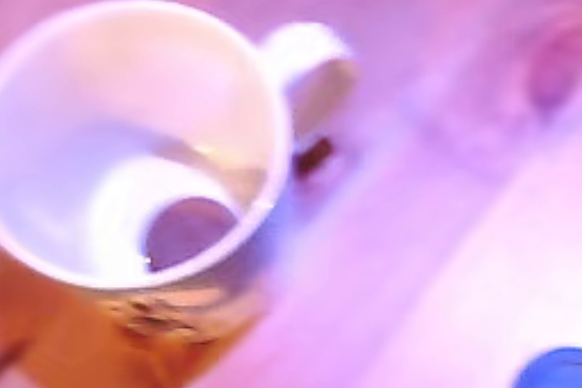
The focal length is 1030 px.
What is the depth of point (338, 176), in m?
0.36
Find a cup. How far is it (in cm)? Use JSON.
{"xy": [131, 135], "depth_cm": 33.3}
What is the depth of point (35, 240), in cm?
28.5
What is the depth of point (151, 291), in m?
0.27
